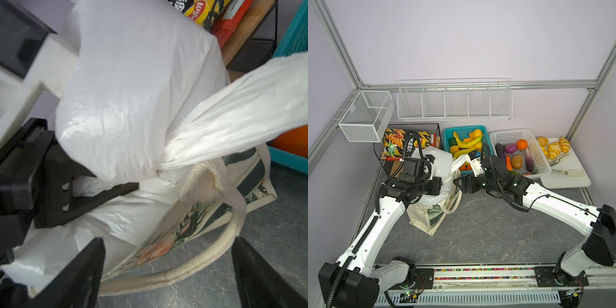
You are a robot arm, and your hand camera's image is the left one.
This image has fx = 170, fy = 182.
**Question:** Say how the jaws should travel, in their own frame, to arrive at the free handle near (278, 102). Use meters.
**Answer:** 0.044 m to the right / 0.072 m up / 0.005 m forward

